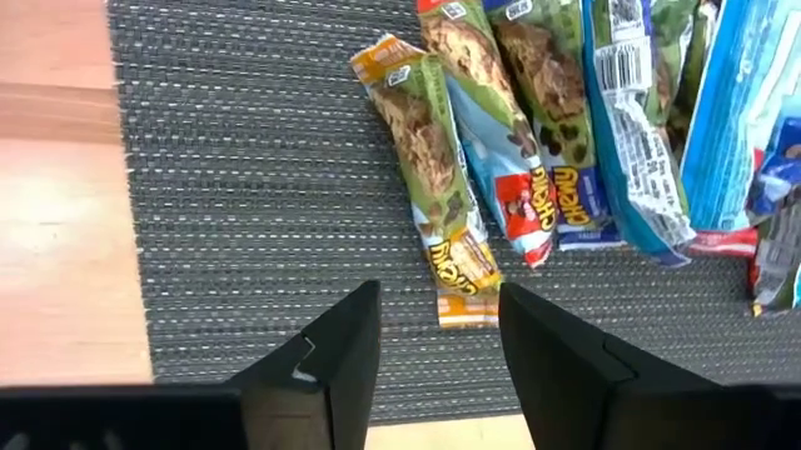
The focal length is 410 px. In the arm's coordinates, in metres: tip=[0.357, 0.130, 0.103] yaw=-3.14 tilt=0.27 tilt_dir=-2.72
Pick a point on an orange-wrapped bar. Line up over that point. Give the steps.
Orange-wrapped bar: pixel (427, 169)
Spot straight below the gripper: (377, 224)
Offset right in the image ≈ 0.015 m
Offset up in the image ≈ 0.030 m
Image right, in the arm's axes = (cos(yaw), sin(yaw)) = (cos(-3.14), sin(-3.14)) = (-1.000, -0.002)
Image up, in the arm's axes = (-sin(yaw), cos(yaw)) = (0.002, -1.000)
Move = offset right · image right + offset up · image up = 0.015 · (-1.000, -0.002) + 0.030 · (0.002, -1.000) = (-0.015, -0.030) m
New position = tip + move = (0.357, 0.130) + (-0.015, -0.030) = (0.342, 0.100) m
Distance to move = √((-0.015)² + (-0.030)²) = 0.034 m
Lined up already (within 0.02 m)? 0.034 ≥ 0.02, so no
